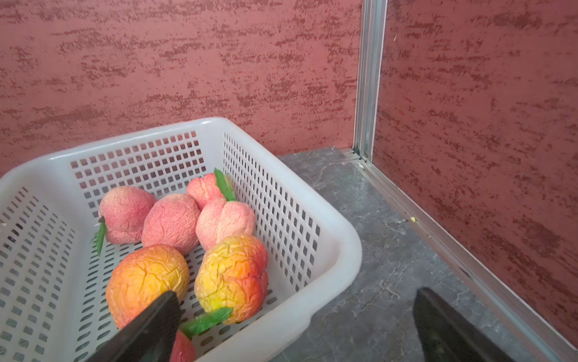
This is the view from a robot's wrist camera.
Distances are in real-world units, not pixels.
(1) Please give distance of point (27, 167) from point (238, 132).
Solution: 25.5 centimeters
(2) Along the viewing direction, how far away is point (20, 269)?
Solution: 22.6 centimeters
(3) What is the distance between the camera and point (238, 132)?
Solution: 33.3 centimeters
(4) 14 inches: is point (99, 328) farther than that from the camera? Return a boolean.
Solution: false
